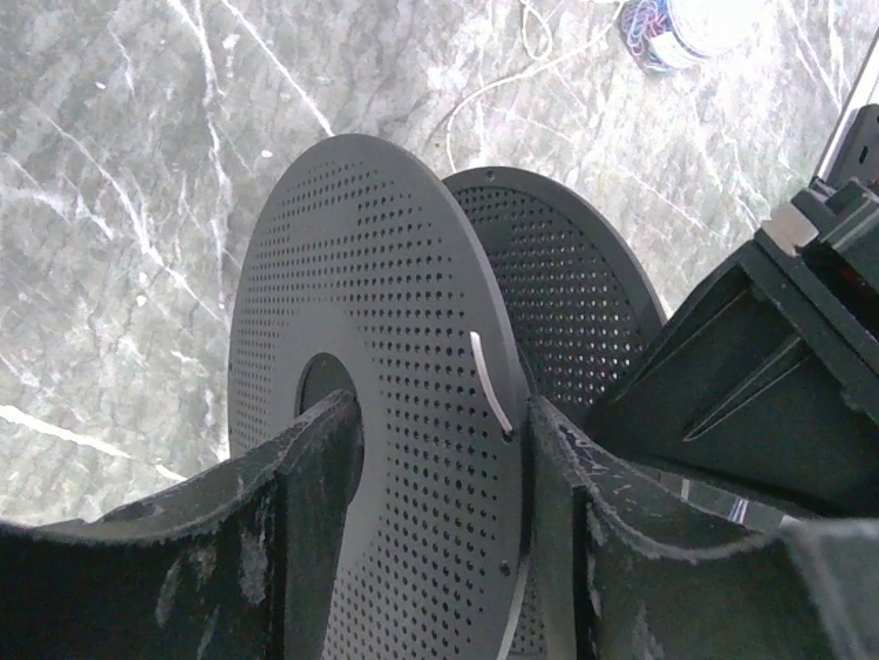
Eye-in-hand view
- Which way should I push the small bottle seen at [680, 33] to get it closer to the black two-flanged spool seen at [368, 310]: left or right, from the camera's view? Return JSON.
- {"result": "left"}
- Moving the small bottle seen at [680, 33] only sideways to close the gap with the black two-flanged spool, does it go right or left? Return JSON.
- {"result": "left"}
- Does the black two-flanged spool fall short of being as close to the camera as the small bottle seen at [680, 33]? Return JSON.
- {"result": "no"}
